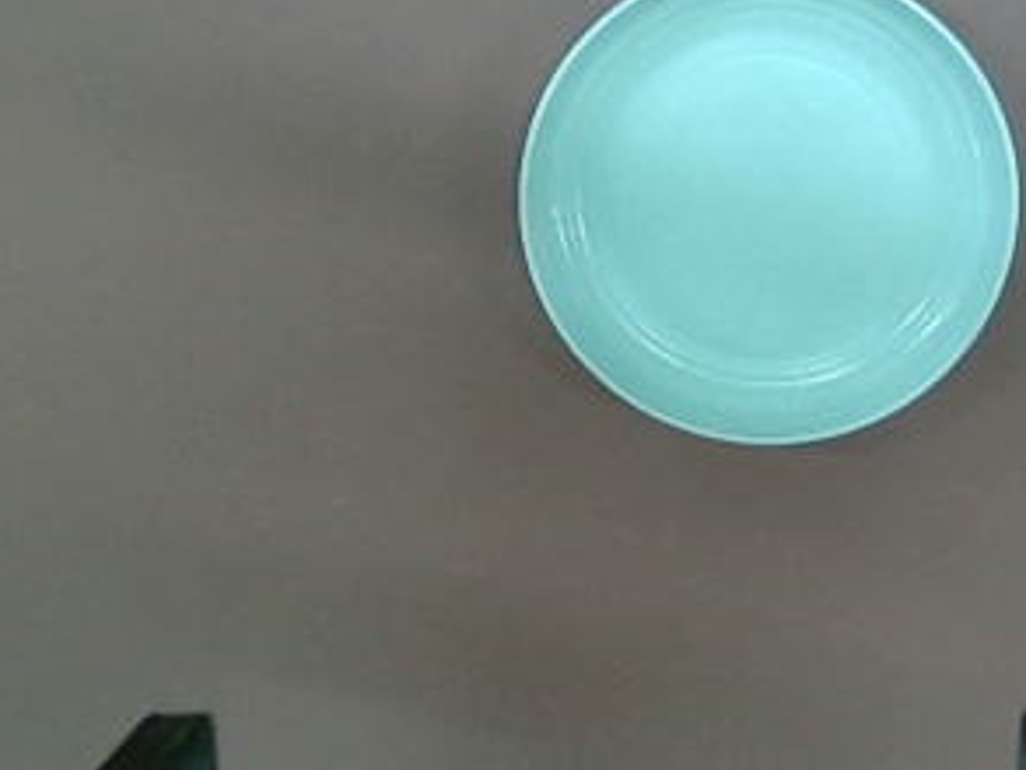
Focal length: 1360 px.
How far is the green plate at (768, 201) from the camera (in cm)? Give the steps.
Real span ≈ 19.8 cm
Edge pixels: (520, 199), (1020, 199)
Span in pixels = 1020 − 520 = 500 px
Depth = focal length × real span ÷ span in pixels = 1360 × 19.8 ÷ 500 = 53.9 cm
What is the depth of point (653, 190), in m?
0.554
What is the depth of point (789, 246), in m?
0.558
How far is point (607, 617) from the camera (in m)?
0.604
